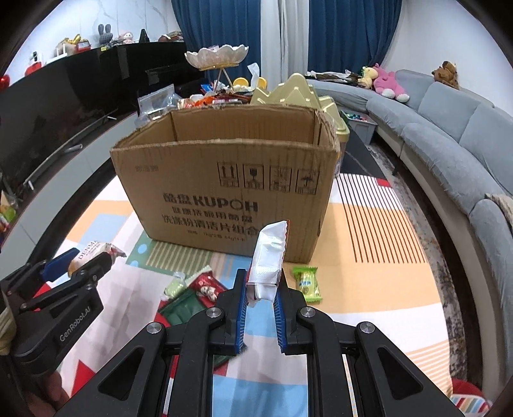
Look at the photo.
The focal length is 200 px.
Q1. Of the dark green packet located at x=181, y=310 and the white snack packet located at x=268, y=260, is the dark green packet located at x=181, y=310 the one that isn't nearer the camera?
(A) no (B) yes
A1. B

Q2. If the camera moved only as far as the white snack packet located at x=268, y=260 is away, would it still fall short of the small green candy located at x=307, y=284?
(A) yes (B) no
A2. A

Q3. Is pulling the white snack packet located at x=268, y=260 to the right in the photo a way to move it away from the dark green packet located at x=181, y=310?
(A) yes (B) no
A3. A

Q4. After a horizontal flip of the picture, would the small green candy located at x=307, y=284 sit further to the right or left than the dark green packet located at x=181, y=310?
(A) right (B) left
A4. B

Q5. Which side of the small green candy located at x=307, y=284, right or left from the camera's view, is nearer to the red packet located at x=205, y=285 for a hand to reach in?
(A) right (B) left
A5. B

